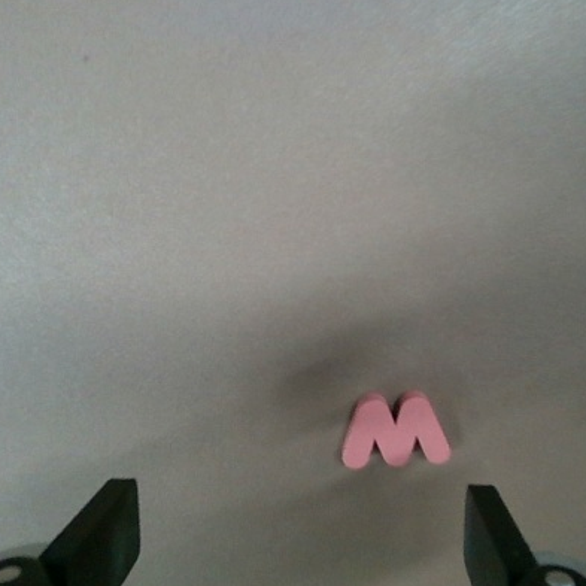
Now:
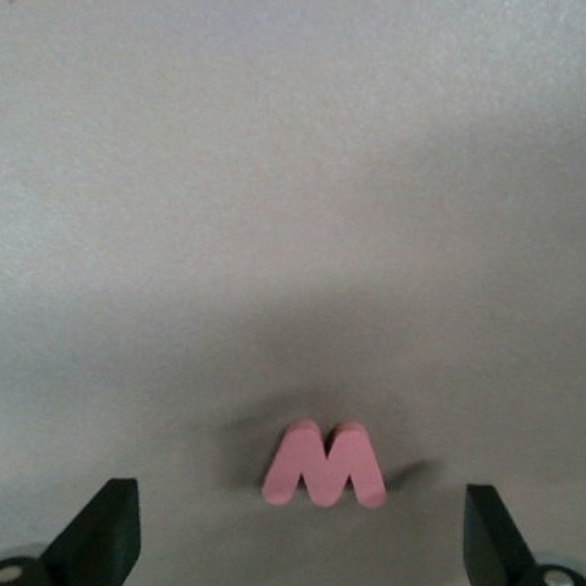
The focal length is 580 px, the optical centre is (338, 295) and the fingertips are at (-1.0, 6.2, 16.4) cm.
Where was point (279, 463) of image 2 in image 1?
[354, 433]
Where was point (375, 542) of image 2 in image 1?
[443, 493]
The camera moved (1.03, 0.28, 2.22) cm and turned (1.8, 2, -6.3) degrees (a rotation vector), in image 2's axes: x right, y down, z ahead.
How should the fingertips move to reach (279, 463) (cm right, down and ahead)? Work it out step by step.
In image 1: (354, 433)
Lens distortion: small
Corrected for the turn = (354, 433) rotated by (-1.8, -2, 6.3) degrees = (317, 452)
Shift in x = 317 - 279 = 38 px
Pixels from centre = 317 - 338 = -21 px
Depth = (focal length × move right - pixels from centre × move ahead) / shift = (580 × 1.03 - (-21) × 2.22) / 38 = (597.4 - (-46.62)) / 38 = 644.02 / 38 = 16.9 cm
Right of the camera = (x - centre x) × depth / focal length = (279 - 338) × 16.9 / 580 = -1.7 cm
Down from the camera = (y - centre y) × depth / focal length = (463 - 295) × 16.9 / 580 = 4.9 cm
From the fingertips = (right, down, depth) - fingertips = (-1.7, 4.9, 16.9) - (-1.0, 6.2, 16.4) = (-0.7, -1.3, 0.5) cm
Is that point where the fingertips would close? maybe
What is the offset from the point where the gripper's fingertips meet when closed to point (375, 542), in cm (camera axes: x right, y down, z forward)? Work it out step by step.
In image 1: (443, 493)
Lens distortion: small
Corrected for the turn = (443, 493) rotated by (-1.8, -2, 6.3) degrees = (400, 522)
Shift in x = 400 - 375 = 25 px
Pixels from centre = 400 - 338 = 62 px
Depth = (focal length × move right - pixels from centre × move ahead) / shift = (580 × 1.03 - 62 × 2.22) / 25 = (597.4 - 137.64) / 25 = 459.76 / 25 = 18.4 cm
Right of the camera = (x - centre x) × depth / focal length = (375 - 338) × 18.4 / 580 = 1.2 cm
Down from the camera = (y - centre y) × depth / focal length = (542 - 295) × 18.4 / 580 = 7.8 cm
From the fingertips = (right, down, depth) - fingertips = (1.2, 7.8, 18.4) - (-1.0, 6.2, 16.4) = (2.2, 1.6, 2.0) cm
Is that point where the fingertips would close? no
